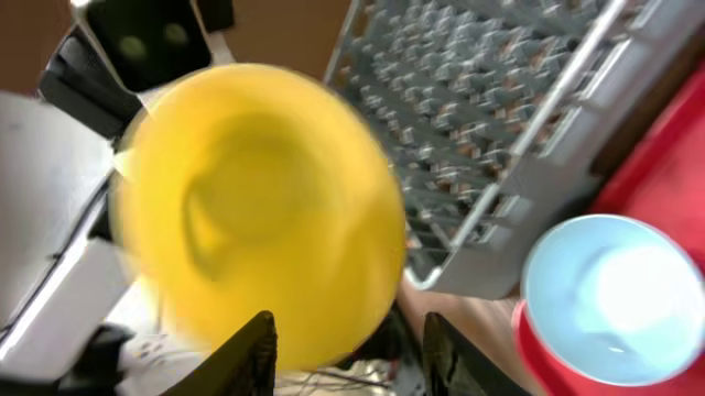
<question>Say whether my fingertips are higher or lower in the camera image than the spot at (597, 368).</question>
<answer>higher</answer>
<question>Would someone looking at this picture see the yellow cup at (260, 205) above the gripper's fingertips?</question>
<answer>yes</answer>
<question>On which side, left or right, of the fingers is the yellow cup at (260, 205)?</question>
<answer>left</answer>
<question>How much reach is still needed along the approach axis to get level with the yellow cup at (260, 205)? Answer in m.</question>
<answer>0.048 meters</answer>
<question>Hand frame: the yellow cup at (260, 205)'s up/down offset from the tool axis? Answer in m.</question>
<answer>up by 0.013 meters</answer>
